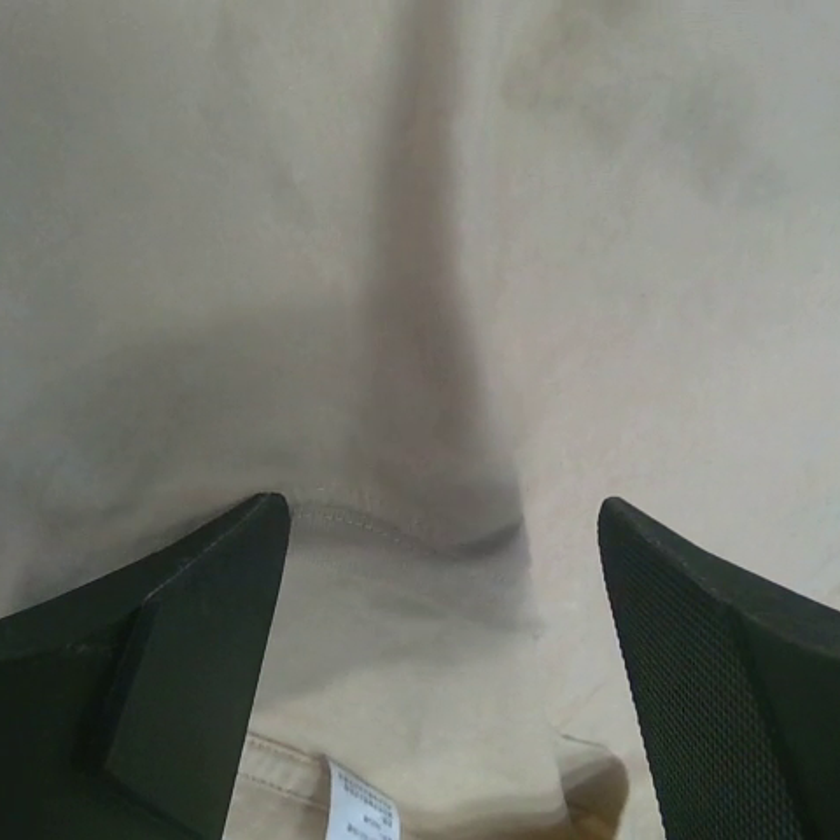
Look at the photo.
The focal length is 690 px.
1. quick check: the care label seen at (361, 814) left or right of the tool tip
left
